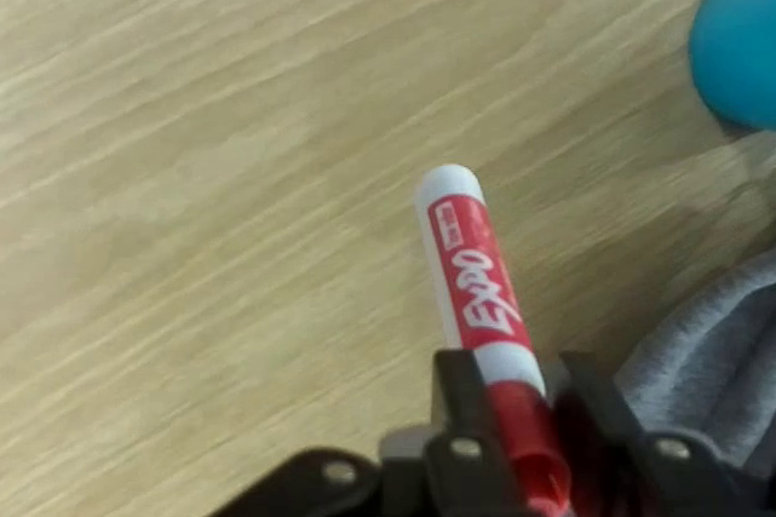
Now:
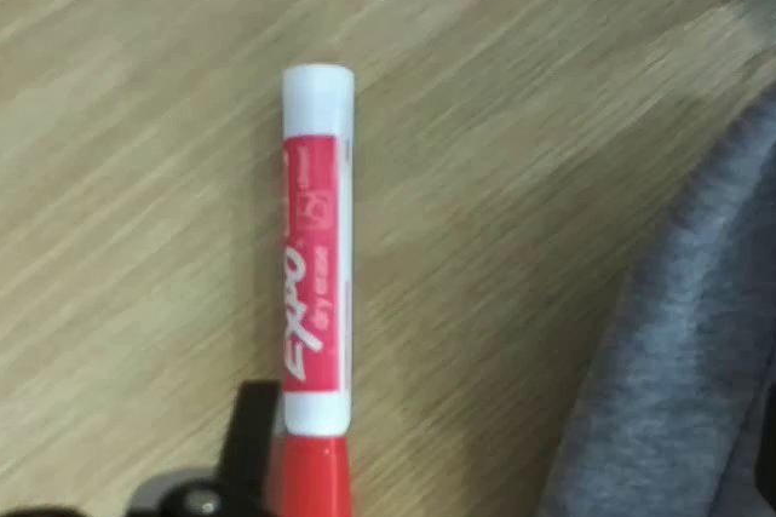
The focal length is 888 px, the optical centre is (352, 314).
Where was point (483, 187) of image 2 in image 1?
[541, 253]
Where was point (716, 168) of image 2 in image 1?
[711, 301]
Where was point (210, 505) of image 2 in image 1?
on the gripper
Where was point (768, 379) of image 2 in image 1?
[709, 424]
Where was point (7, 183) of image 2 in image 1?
[211, 205]
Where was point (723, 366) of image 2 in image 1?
[682, 414]
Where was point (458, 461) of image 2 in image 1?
hidden
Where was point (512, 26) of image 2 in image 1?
[583, 139]
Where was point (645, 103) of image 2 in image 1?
[662, 208]
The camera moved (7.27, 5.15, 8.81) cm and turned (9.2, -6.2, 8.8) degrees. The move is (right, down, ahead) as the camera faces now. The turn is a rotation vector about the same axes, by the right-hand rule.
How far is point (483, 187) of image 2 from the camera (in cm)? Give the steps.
In image 1: (541, 253)
Lens distortion: small
Corrected for the turn = (541, 253) rotated by (-9.2, 6.2, -8.8) degrees = (643, 359)
Shift in y = 359 − 187 = 172 px
Pixels from centre = 359 − 314 = 45 px
Depth = (focal length × move down − pixels from centre × move ahead) / shift = (888 × 5.15 − 45 × 8.81) / 172 = (4573.2 − 396.45) / 172 = 4176.75 / 172 = 24.3 cm
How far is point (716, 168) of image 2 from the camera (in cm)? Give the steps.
In image 1: (711, 301)
Lens distortion: small
Corrected for the turn = (711, 301) rotated by (-9.2, 6.2, -8.8) degrees = (835, 381)
Shift in y = 381 − 168 = 213 px
Pixels from centre = 381 − 314 = 67 px
Depth = (focal length × move down − pixels from centre × move ahead) / shift = (888 × 5.15 − 67 × 8.81) / 213 = (4573.2 − 590.27) / 213 = 3982.93 / 213 = 18.7 cm
